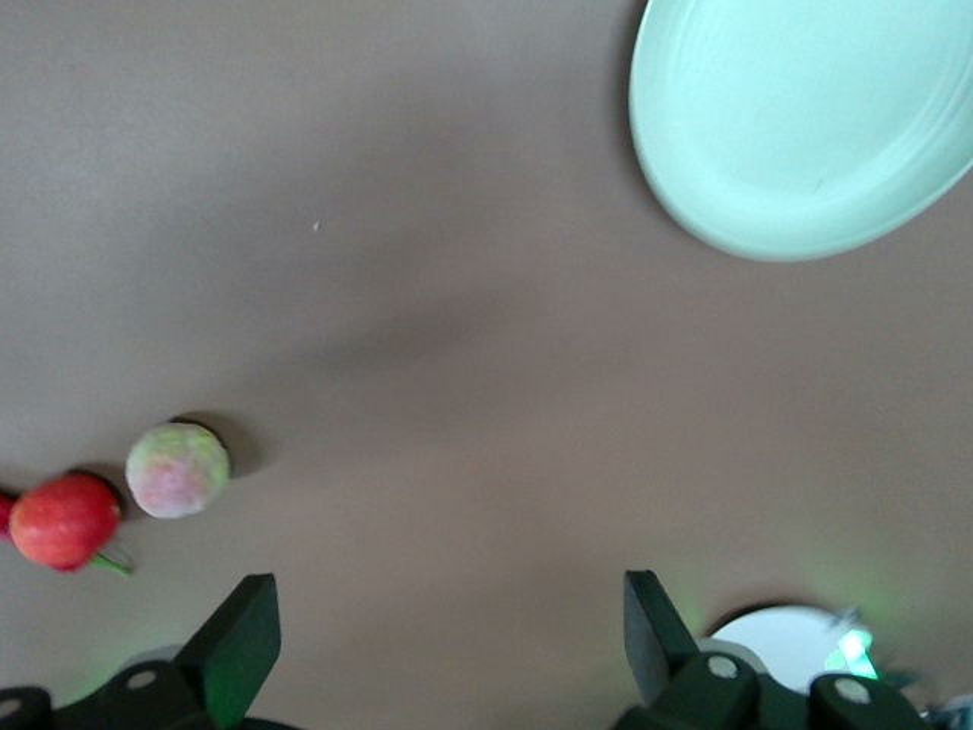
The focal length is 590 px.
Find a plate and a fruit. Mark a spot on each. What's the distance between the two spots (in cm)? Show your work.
Plate: pixel (801, 125), depth ≈ 36.6 cm
Fruit: pixel (66, 517), depth ≈ 50.0 cm
Gap across the image ≈ 62.7 cm
Depth gap = 50.0 - 36.6 = 13.4 cm
Distance = √(gap across the image² + depth gap²) = √(62.7² + 13.4²) = 64.1 cm
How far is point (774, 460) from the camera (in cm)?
50.8
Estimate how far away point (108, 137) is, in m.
0.393
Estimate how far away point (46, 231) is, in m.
0.430
